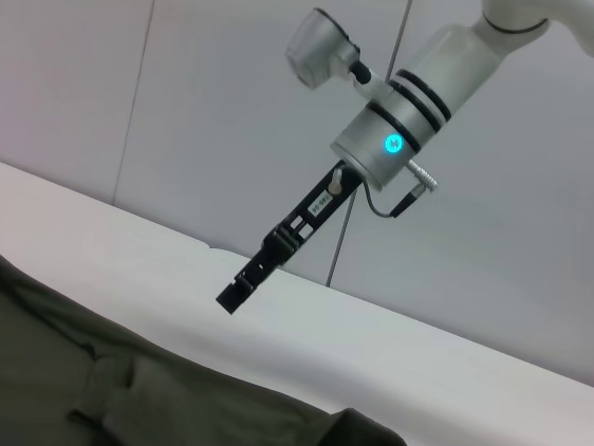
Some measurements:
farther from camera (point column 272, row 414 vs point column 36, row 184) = point column 36, row 184
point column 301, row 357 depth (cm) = 64.1
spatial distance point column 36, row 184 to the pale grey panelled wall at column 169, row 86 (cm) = 26.6
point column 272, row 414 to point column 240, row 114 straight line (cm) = 49.8
